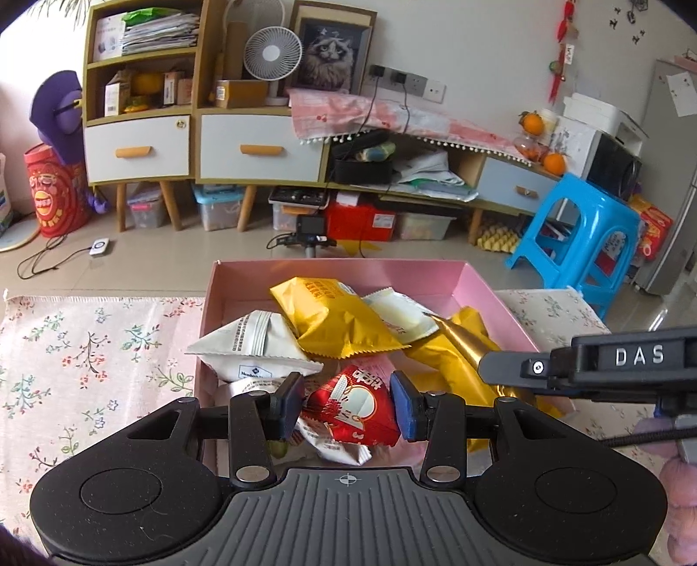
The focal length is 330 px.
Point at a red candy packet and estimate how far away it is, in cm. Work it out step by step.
Pixel: (354, 405)
Edge pixels: (335, 439), (384, 382)
Size in pixels = √((384 − 335)² + (439 − 382)²) = 75 px
True size ≈ 3.2 cm
Depth = focal length × true size ÷ size in pixels = 330 × 3.2 ÷ 75 = 14.1 cm
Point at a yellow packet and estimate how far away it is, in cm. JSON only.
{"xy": [330, 319], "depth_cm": 20.5}
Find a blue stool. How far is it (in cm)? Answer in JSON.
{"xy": [603, 215], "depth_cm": 76.1}
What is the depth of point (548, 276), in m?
0.963
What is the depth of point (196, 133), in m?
0.762
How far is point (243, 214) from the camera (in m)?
0.994
